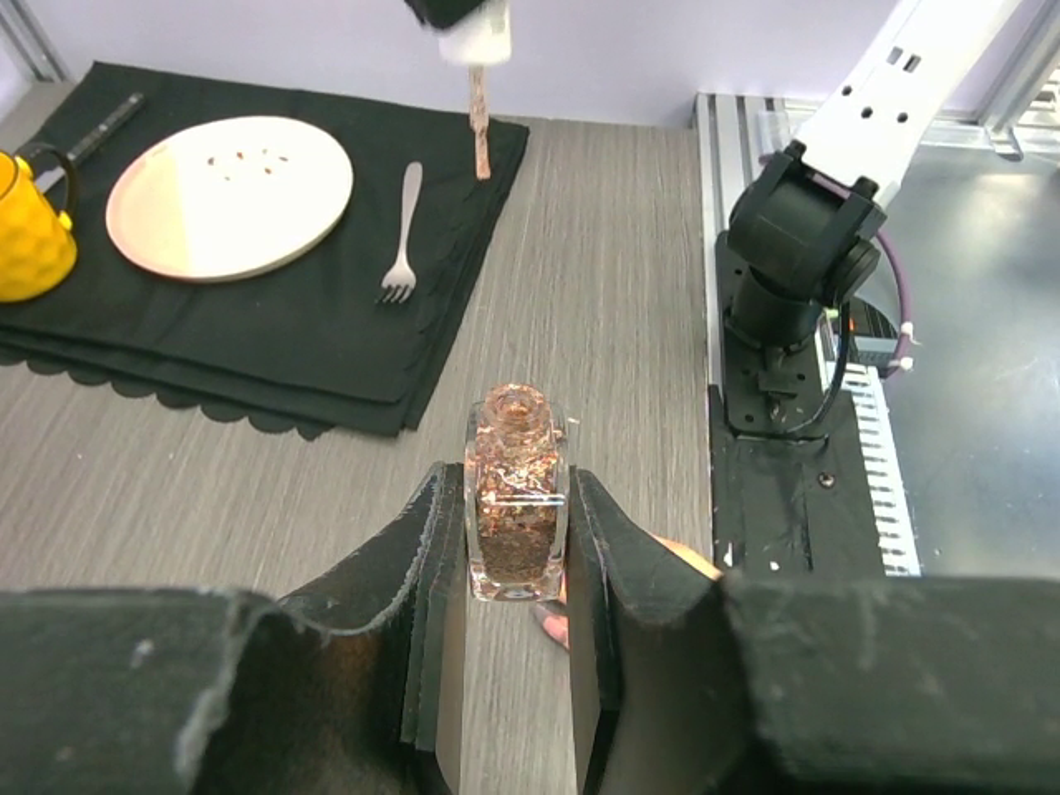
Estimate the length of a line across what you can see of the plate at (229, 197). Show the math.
Real size: about 21.0 cm
Opposite edges: (108, 198), (348, 198)
Size in pixels = 348 - 108 = 240 px
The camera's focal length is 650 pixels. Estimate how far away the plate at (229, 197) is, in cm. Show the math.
Depth = focal length * real size / size in pixels = 650 * 21.0 / 240 = 56.9 cm
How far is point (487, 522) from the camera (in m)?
0.12
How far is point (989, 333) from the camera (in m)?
0.51
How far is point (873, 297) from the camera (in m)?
0.53
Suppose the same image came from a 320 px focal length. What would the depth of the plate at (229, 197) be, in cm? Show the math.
Depth = focal length * real size / size in pixels = 320 * 21.0 / 240 = 28.0 cm
